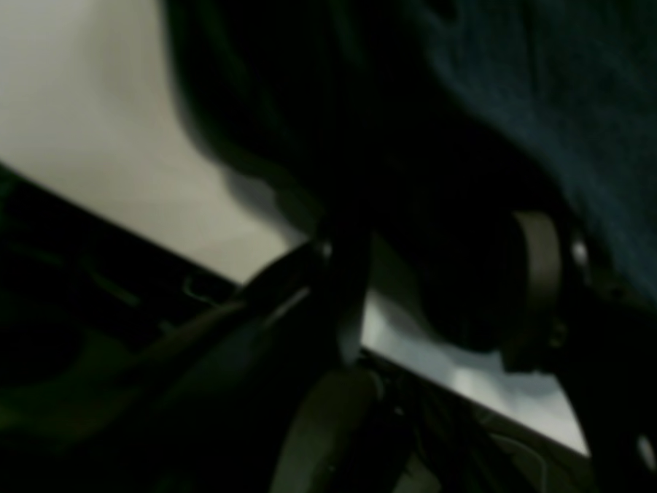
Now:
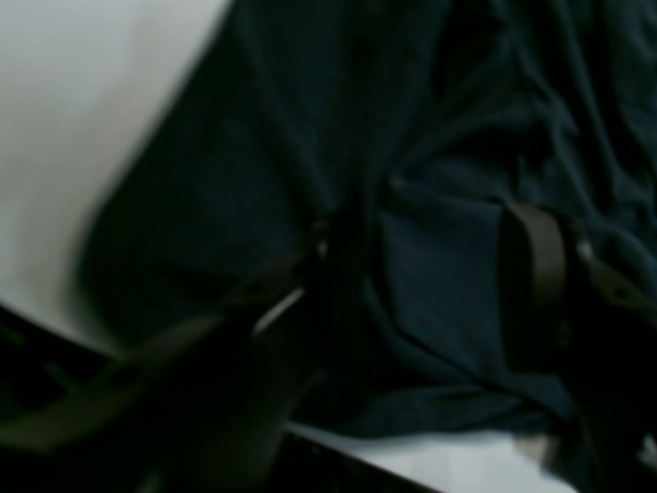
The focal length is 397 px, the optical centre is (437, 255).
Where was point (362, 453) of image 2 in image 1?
[451, 384]
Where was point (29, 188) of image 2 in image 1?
[43, 39]
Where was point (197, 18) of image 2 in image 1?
out of view
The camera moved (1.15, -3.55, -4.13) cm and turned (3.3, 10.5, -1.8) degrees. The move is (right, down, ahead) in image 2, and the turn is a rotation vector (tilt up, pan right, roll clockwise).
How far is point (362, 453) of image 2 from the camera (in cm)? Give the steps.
Same point in image 1: (451, 384)
Lens distortion: small
With the camera's turn undone = (451, 384) rotated by (-3.3, -10.5, 1.8) degrees = (373, 411)
Disparity in y = 411 − 453 = -42 px
Pixels from centre = 411 − 255 = 156 px
Depth = (focal length × move down − pixels from centre × move ahead) ÷ disparity = (397 × (-3.55) − 156 × (-4.13)) ÷ (-42) = (-1409.35 − (-644.28)) ÷ (-42) = -765.07 ÷ (-42) = 18.2 cm
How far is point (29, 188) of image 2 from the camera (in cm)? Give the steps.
Same point in image 1: (43, 39)
Lens distortion: too large to triangulate
Depth ≈ 13.0 cm
